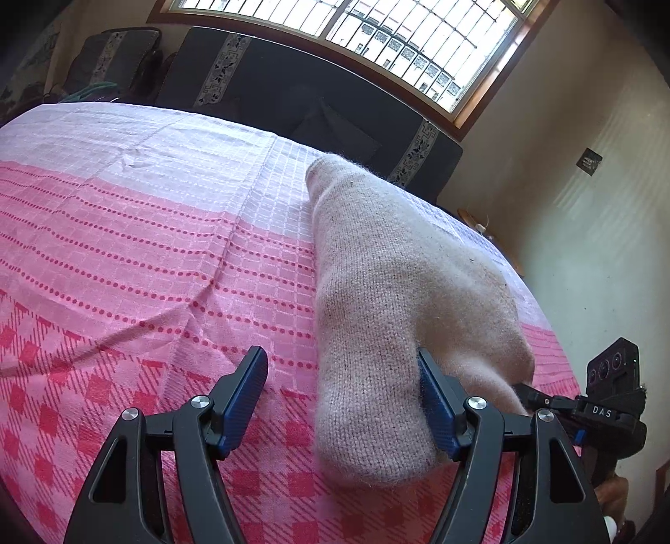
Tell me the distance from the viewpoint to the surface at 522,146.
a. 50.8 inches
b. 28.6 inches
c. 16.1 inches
a

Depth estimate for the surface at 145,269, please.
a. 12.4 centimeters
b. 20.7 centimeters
a

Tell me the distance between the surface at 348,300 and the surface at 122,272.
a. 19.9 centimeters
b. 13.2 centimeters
b

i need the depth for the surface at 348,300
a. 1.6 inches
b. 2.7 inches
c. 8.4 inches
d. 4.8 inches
d

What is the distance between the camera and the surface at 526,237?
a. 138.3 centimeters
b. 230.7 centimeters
a

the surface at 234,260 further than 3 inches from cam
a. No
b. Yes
b

